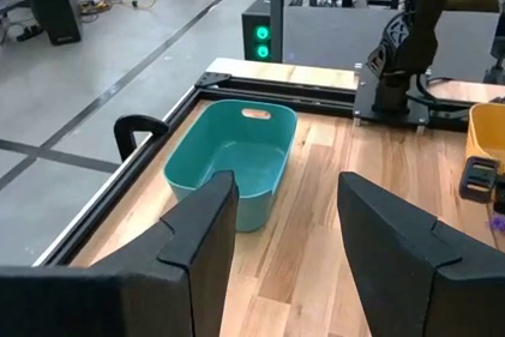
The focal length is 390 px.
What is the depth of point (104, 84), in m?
2.77
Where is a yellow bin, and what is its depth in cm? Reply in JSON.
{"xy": [503, 122], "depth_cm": 58.2}
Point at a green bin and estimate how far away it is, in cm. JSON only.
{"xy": [239, 137], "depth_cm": 65.2}
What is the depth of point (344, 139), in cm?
66.2
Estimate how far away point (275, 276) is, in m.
0.46
